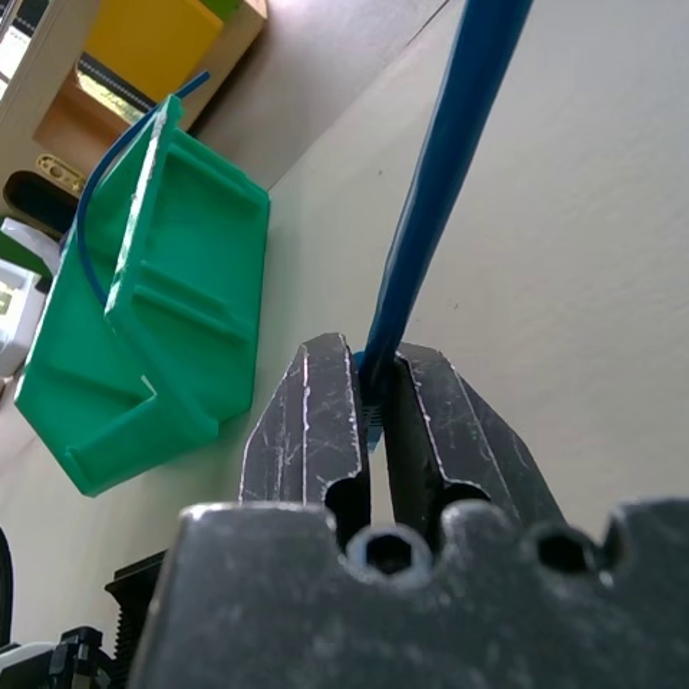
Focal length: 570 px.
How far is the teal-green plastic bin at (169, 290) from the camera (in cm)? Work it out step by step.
Actual size ≈ 18.7 cm
Edge pixels: (101, 491), (216, 155)
Apparent size = √((216 - 101)² + (491 - 155)²) = 355 px
Depth = focal length · actual size / apparent size = 570 · 18.7 / 355 = 30.0 cm
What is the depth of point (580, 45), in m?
0.194
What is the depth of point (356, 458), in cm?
6.4
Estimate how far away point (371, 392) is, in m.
0.093
